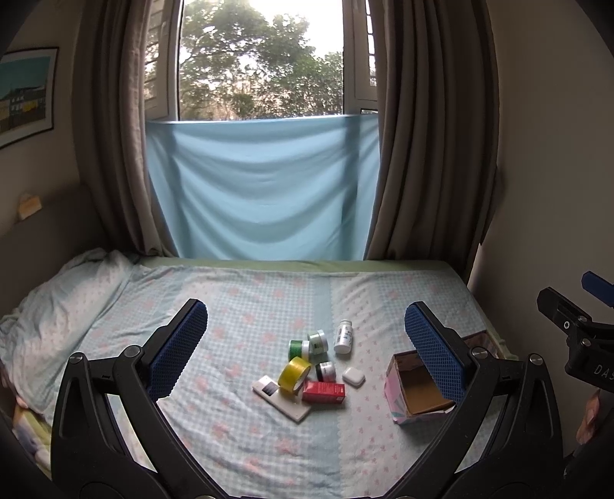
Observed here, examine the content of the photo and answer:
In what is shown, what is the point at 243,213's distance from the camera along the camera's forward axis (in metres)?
1.206

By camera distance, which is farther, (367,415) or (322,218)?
(322,218)

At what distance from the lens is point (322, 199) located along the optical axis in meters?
1.165

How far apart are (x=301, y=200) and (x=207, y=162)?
20.72 inches

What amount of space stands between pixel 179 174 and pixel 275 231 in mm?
617

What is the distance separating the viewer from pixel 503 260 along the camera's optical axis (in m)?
0.772

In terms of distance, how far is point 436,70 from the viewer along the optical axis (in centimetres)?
66.6

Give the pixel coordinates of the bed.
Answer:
(268, 441)

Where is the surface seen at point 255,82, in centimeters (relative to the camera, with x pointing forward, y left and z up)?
(94.9, 24.9, 73.1)

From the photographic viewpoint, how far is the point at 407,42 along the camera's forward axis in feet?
2.047

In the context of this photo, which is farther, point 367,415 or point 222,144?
point 222,144

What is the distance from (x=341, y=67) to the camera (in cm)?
91.0

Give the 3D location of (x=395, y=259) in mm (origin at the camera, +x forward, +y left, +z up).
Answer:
(1078, -419, -117)

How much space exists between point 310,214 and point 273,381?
2.734 feet

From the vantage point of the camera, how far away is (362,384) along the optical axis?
21.08 inches

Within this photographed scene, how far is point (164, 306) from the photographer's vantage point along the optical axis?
77.3 cm

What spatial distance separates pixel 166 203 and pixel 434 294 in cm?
141.4

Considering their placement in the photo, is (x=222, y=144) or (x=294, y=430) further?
(x=222, y=144)
